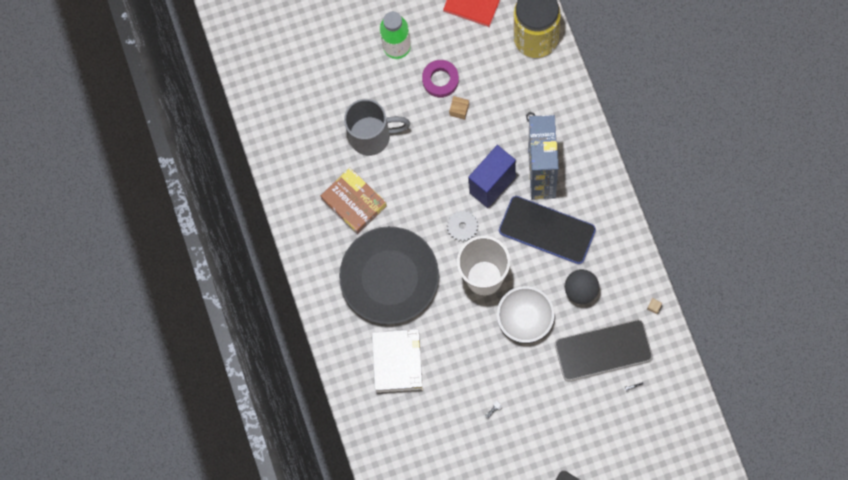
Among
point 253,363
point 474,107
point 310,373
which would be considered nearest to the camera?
point 253,363

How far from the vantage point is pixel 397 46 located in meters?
2.898

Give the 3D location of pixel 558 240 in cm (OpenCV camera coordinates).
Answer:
(21.8, 0.1, 285.7)

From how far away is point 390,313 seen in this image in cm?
283.6

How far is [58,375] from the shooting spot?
3.533 meters

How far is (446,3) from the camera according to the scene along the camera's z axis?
296.1 centimetres

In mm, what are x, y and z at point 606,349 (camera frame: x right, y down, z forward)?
(291, 175, 2809)

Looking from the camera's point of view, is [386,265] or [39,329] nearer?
[386,265]

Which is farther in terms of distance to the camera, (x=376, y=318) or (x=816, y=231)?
(x=816, y=231)

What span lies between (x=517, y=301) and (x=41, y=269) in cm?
119.7

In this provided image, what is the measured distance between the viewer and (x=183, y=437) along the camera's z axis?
11.450 ft

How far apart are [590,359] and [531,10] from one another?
566 mm

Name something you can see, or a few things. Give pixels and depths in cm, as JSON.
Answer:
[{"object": "box", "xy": [542, 157], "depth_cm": 272.3}, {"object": "block", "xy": [459, 108], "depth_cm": 290.1}]

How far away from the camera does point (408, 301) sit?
9.336ft

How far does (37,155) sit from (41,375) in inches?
18.23

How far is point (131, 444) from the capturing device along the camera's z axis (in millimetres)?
3491

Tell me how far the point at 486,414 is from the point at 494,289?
19.9 centimetres

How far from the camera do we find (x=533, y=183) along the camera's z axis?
2.791 m
